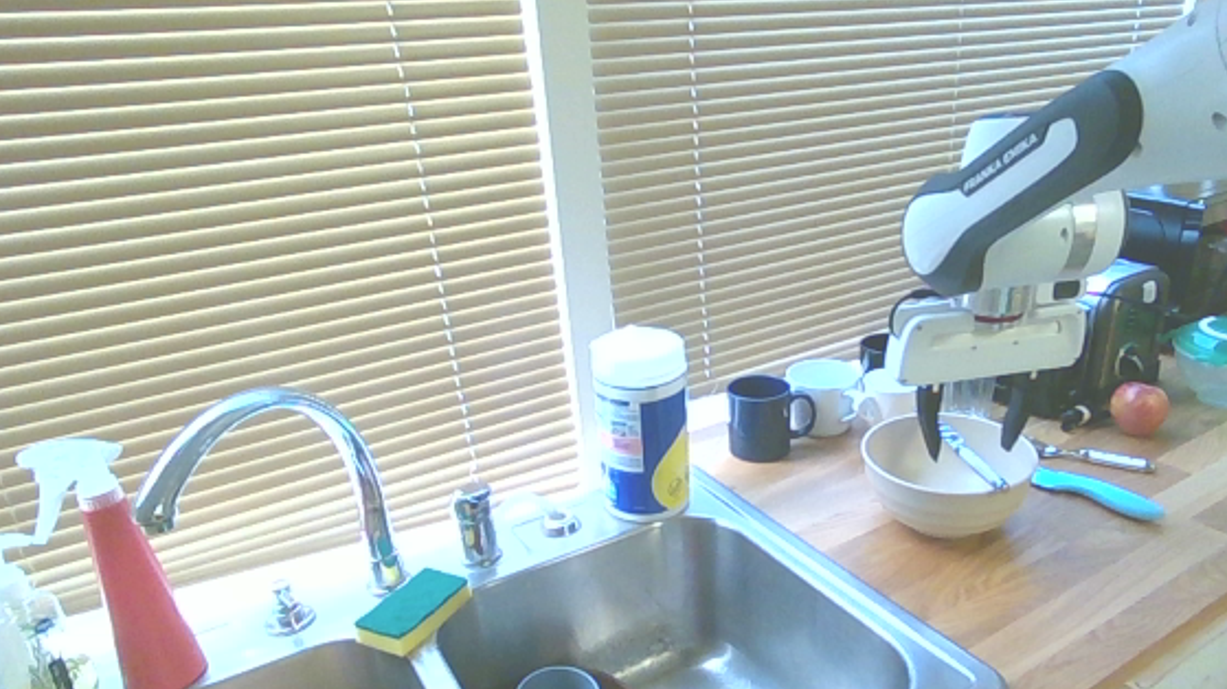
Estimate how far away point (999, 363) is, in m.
0.86
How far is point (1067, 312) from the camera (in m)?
0.84
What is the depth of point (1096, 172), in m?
0.53
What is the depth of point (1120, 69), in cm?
51.7
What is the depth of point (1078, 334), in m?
0.85
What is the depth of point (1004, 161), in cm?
59.4
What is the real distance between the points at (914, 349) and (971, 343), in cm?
5.9
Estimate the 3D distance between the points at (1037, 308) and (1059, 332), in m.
0.05
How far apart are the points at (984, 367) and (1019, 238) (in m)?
0.21
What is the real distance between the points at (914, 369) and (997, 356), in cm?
8.7
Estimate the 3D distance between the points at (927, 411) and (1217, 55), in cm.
45.7
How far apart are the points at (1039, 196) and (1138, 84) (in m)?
0.09
